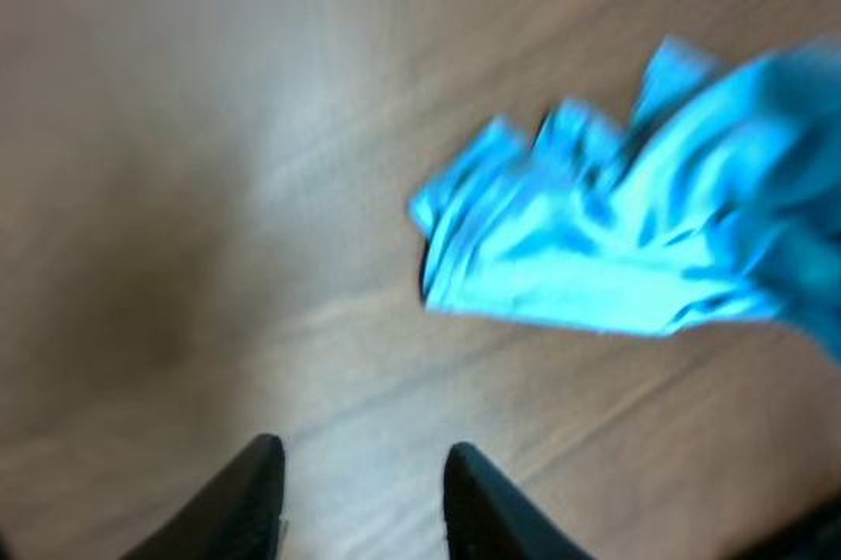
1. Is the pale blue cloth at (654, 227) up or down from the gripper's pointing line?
down
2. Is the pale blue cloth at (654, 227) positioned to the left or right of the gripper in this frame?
right
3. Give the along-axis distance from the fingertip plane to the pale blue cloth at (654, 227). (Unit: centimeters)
24.6 centimeters
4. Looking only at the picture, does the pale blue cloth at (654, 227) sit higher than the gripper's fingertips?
yes
